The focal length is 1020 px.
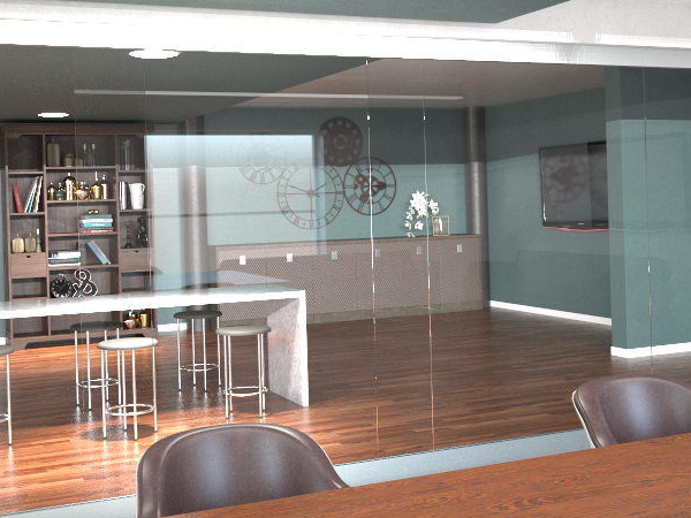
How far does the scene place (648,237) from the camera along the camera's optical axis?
5156 millimetres

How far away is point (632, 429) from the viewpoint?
2.67 meters

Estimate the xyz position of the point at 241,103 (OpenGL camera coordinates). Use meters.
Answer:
(-0.44, 0.65, -4.26)

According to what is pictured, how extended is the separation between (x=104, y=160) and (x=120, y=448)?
3.77 ft

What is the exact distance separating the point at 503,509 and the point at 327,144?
2.82m

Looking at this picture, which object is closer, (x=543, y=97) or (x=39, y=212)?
(x=543, y=97)

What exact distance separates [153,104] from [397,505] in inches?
105

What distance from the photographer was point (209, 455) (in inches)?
87.9

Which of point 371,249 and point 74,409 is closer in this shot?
point 371,249

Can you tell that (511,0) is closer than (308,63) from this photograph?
Yes

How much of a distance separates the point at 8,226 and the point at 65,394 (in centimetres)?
264

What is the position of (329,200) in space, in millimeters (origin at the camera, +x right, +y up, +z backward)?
(-67, 254, -4445)

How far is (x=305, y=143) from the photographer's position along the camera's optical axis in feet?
14.4

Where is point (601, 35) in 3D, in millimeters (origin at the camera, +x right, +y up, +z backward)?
(1245, 1088, -4880)

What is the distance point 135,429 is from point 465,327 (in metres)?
1.56

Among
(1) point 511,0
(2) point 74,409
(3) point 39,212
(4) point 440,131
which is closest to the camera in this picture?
(1) point 511,0

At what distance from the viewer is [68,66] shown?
5670 millimetres

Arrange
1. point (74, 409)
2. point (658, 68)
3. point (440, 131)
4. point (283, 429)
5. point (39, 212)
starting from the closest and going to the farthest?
point (283, 429) → point (440, 131) → point (658, 68) → point (74, 409) → point (39, 212)

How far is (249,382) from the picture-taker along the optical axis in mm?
4334

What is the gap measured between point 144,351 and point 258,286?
21.2 inches

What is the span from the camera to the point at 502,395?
4.84 meters

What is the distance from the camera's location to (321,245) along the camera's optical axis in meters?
4.44

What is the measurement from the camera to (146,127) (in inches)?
162
